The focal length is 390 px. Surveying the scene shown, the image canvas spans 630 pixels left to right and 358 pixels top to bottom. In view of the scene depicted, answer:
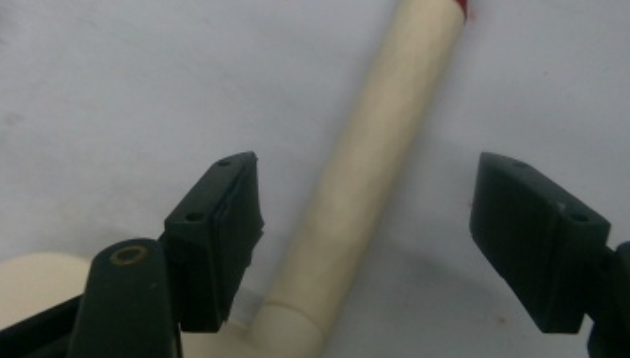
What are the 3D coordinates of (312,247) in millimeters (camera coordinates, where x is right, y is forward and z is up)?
(-1, 113, -20)

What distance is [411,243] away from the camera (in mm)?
120

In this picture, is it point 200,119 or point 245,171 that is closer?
point 245,171

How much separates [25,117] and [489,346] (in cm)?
16.8

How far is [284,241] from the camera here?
12.2cm

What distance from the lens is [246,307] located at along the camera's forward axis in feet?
0.387

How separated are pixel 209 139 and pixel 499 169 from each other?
9.1cm

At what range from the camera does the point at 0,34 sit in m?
0.144

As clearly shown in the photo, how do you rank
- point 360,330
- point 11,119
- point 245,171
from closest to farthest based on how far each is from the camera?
point 245,171, point 360,330, point 11,119

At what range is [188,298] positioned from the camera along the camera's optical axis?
0.235 feet

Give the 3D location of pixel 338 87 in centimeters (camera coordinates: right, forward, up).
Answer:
(0.8, 13.4, 3.2)

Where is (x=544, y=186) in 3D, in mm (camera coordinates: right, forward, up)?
(47, 76, -2)

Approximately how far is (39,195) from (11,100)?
0.037 m

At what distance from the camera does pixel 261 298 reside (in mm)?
118

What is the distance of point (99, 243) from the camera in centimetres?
12.4

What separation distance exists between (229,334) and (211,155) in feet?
0.187

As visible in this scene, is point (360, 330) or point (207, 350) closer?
point (207, 350)

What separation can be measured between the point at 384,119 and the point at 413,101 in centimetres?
1.1

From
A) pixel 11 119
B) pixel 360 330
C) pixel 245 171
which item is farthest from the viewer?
pixel 11 119

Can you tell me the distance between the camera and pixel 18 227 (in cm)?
12.6

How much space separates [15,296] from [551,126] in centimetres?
16.4

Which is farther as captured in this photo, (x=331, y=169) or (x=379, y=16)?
(x=379, y=16)

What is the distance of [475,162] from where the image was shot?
0.126 m
